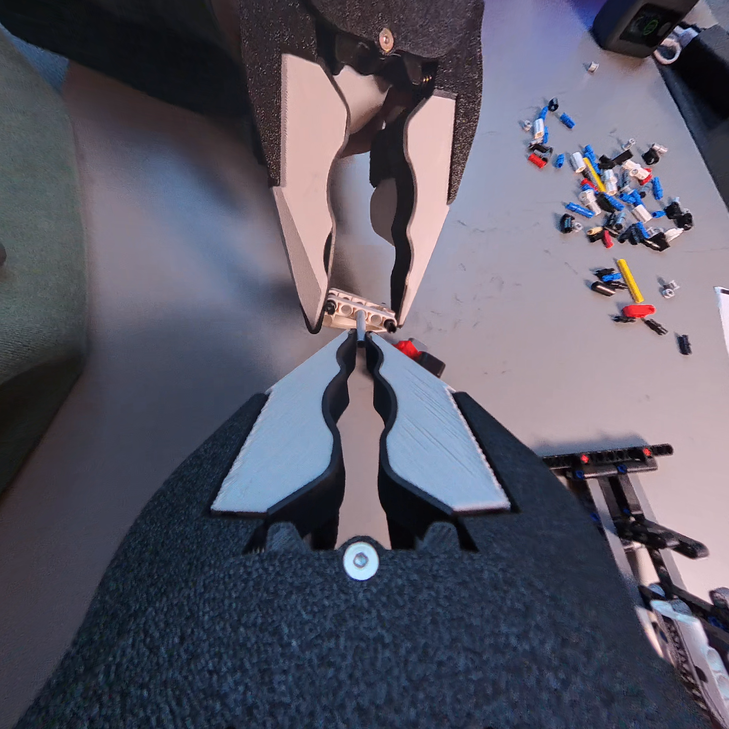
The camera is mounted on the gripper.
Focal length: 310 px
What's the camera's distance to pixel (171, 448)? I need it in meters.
roughly 0.151m
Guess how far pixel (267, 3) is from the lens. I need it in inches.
roughly 3.9in
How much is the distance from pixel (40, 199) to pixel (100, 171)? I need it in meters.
roughly 0.051m
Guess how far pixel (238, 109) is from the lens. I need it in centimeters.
roughly 21.3cm
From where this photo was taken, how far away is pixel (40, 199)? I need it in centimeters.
roughly 14.7cm
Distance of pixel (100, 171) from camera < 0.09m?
no
